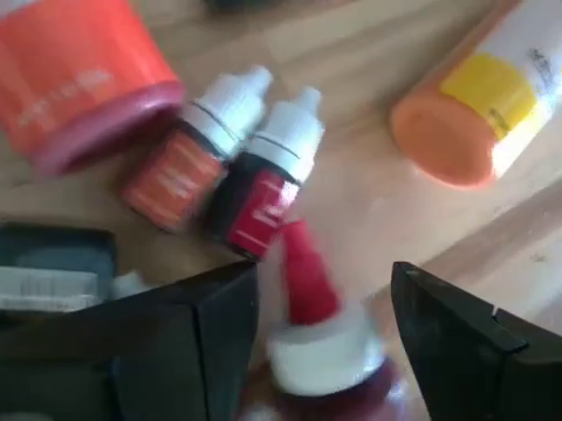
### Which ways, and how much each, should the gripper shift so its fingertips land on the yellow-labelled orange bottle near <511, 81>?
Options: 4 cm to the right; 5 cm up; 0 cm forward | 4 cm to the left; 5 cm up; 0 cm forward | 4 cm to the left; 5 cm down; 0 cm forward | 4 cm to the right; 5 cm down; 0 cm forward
4 cm to the right; 5 cm up; 0 cm forward

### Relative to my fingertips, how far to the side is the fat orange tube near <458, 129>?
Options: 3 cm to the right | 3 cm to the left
3 cm to the right

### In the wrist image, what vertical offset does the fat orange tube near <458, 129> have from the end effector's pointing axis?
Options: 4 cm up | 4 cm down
4 cm up

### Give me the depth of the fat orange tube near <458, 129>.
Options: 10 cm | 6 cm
10 cm

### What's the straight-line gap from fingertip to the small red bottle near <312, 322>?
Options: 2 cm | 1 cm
2 cm

